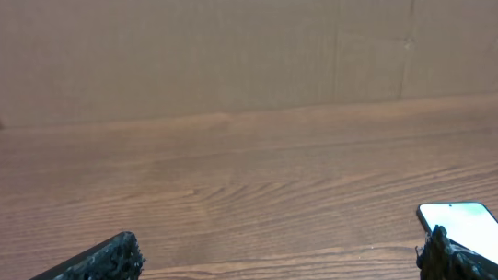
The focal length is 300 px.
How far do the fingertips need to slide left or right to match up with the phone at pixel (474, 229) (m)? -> That's 0.195m right.
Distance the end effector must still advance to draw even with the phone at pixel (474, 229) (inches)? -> About 6.5in along the axis.
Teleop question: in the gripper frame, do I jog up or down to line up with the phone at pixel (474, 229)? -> Move down.
